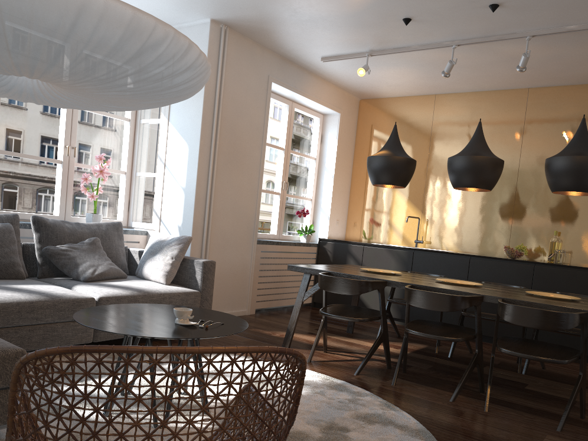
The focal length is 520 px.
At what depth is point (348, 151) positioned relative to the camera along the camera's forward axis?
7.06 meters

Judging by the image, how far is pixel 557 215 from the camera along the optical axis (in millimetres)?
5669

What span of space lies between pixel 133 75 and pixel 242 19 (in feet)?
10.2

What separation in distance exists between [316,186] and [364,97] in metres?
1.34

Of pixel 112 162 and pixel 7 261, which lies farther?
pixel 112 162

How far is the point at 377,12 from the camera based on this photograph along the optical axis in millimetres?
4382

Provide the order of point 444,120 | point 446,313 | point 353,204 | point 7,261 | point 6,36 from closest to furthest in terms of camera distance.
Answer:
1. point 6,36
2. point 7,261
3. point 446,313
4. point 444,120
5. point 353,204

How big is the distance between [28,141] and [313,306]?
49.3 metres

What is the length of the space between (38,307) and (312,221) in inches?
167

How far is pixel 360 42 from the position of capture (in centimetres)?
509

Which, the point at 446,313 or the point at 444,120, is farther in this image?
the point at 444,120

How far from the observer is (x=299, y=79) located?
6037mm

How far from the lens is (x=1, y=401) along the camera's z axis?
1.99m

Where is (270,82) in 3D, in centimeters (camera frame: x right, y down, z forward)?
(-25, -144, 560)

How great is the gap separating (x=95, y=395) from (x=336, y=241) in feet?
13.5

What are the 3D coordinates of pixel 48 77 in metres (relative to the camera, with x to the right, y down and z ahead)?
(-0.90, -0.52, 1.96)

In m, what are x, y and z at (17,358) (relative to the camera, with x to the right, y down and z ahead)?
(-1.09, 0.54, 2.02)

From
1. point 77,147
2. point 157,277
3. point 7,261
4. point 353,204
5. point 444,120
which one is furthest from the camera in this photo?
point 77,147

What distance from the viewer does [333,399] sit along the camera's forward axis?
3.00 m

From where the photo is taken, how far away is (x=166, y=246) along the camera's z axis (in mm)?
4291

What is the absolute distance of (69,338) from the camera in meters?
3.26

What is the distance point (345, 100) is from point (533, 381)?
4.24m

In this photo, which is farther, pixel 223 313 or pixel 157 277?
pixel 157 277
